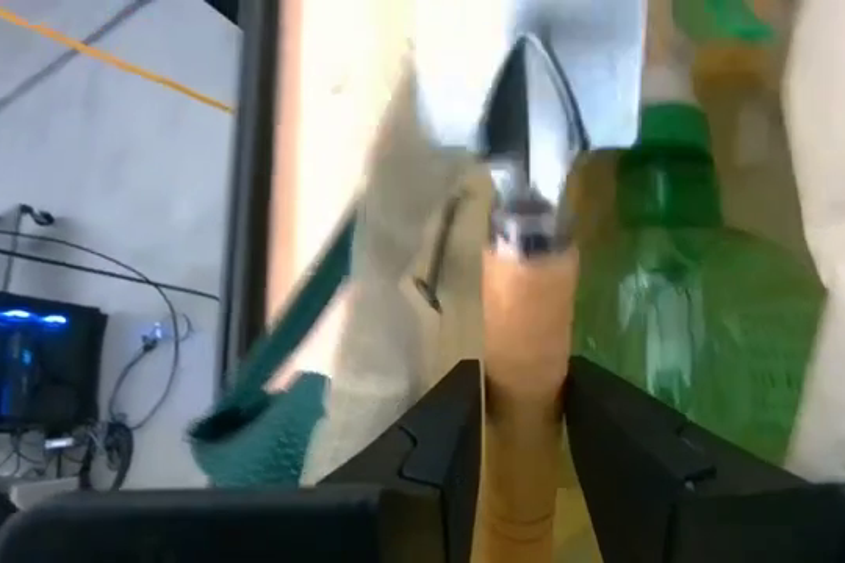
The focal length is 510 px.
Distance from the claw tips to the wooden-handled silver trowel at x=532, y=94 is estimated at 58 mm.
